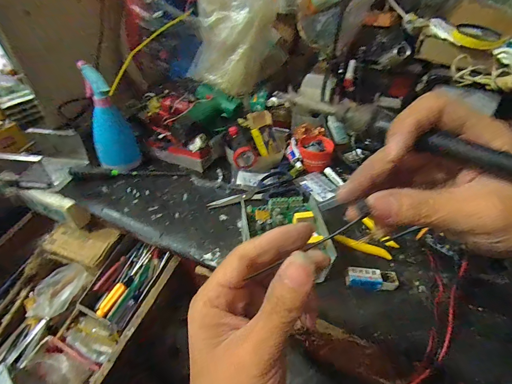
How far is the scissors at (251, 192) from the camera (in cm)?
54.5
